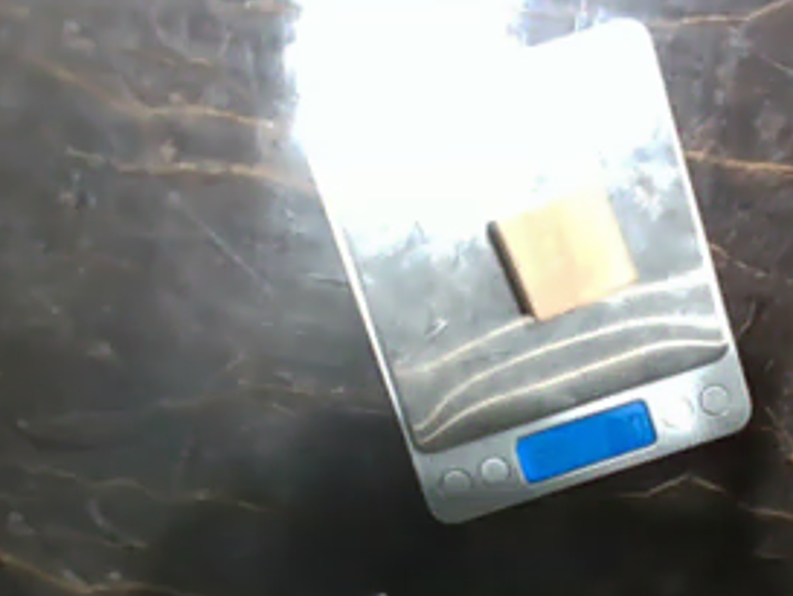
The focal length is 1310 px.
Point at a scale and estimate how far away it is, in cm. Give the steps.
Position in the image: (503, 181)
Edges: (469, 66), (601, 476)
Size in the image = √((601 − 469)² + (476 − 66)²) = 431 px
Actual size ≈ 12.9 cm
Depth = focal length × actual size ÷ size in the image = 1310 × 12.9 ÷ 431 = 39.2 cm
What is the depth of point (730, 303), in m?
0.41
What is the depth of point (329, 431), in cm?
40.8
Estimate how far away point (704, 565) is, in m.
0.43
